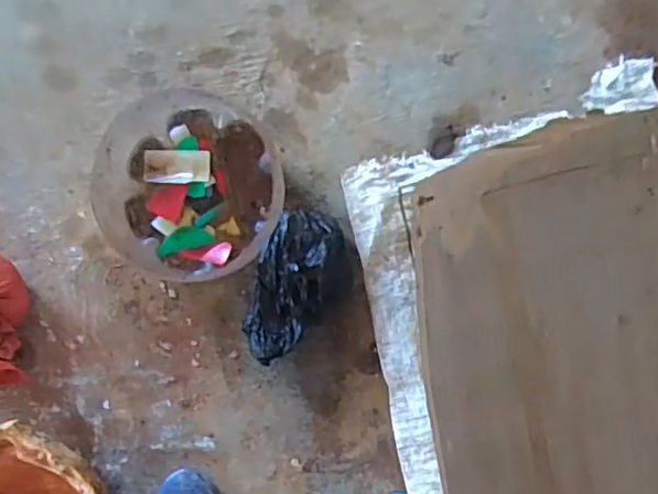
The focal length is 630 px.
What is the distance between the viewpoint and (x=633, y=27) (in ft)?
2.981

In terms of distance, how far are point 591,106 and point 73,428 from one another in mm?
875

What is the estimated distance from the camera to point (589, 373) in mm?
425

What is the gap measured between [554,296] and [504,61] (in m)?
0.565

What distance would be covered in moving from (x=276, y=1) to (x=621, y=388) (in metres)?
0.711

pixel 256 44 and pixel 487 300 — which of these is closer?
pixel 487 300

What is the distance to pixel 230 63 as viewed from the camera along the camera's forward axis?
916 mm

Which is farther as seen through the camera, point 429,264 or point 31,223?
point 31,223

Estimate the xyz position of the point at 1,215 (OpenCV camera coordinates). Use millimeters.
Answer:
(-486, -46, 912)

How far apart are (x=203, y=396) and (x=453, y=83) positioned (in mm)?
568

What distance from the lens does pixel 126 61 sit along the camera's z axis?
92.1 centimetres

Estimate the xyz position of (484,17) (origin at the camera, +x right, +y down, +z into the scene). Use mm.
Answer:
(206, -305, 914)

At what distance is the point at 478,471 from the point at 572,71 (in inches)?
25.55

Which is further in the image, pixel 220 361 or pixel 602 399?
pixel 220 361

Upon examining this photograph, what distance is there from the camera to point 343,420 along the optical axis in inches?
35.77

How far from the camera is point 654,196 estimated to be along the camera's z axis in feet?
1.422

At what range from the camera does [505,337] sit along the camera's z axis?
0.431m

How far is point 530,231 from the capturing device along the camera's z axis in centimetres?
43.4

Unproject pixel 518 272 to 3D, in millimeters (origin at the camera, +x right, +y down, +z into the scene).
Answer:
(125, 19, 434)

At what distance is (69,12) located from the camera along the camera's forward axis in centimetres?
92.3

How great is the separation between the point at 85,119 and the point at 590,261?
0.738 meters
